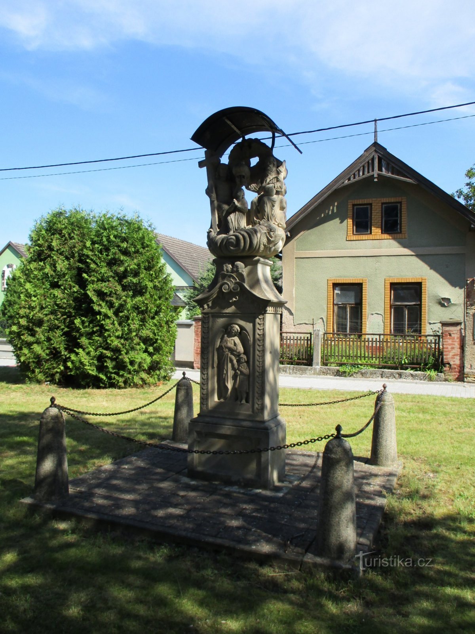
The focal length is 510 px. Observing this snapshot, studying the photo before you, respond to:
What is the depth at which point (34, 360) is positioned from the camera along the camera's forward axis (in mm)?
13242

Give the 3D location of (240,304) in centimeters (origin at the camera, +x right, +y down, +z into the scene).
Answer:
(3, -14, 561)

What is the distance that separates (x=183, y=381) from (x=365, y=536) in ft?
12.3

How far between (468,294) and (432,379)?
4.12 m

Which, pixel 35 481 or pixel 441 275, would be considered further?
pixel 441 275

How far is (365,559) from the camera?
156 inches

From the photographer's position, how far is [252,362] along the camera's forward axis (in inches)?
217

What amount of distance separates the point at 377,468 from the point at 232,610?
3.32 meters

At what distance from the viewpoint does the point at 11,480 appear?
5730 mm

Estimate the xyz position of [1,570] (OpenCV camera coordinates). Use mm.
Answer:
(-1753, 1880, 3816)

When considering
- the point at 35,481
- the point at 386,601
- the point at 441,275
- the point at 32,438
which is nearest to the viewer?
the point at 386,601

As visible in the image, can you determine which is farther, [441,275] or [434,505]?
[441,275]

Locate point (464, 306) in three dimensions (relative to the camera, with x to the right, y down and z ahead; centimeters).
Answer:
(780, -35, 1764)

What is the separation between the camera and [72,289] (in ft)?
42.2

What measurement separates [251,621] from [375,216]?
57.7 ft

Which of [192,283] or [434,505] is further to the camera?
[192,283]

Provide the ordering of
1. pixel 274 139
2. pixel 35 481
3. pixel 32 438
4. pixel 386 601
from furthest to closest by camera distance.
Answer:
pixel 32 438
pixel 274 139
pixel 35 481
pixel 386 601

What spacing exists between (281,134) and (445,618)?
5008mm

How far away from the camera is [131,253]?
12.6 meters

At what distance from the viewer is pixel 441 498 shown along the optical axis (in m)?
5.35

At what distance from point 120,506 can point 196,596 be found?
159 centimetres

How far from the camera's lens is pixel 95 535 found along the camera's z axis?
4453 mm

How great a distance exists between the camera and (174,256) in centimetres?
3059
